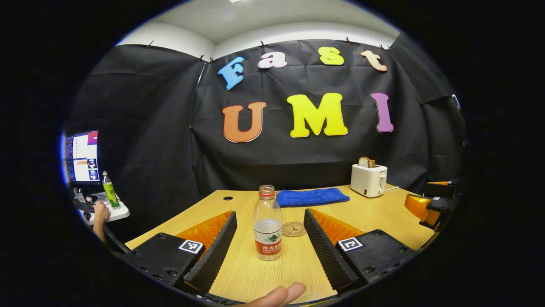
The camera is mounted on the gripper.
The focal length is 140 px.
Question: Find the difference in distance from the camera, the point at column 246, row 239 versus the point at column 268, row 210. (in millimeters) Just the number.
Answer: 99

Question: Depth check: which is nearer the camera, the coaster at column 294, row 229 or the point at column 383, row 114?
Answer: coaster at column 294, row 229

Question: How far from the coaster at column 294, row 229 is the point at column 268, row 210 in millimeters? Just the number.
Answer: 219

